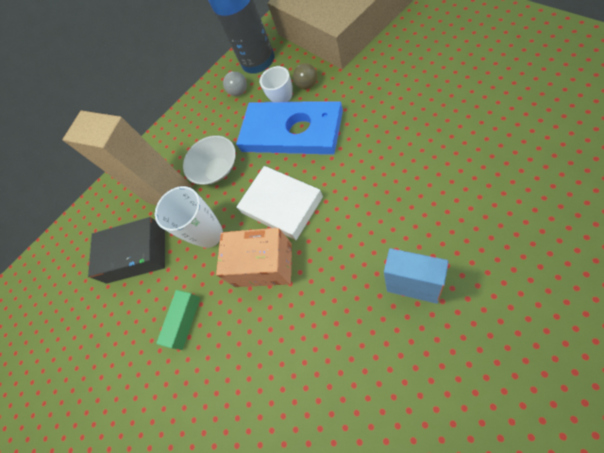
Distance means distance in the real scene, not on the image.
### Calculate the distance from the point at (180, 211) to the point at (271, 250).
0.158 m

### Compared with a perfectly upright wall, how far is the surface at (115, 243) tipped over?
90 degrees

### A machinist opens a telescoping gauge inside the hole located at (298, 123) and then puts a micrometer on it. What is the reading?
0.041 m

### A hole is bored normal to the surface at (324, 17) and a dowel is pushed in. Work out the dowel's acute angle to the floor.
90 degrees

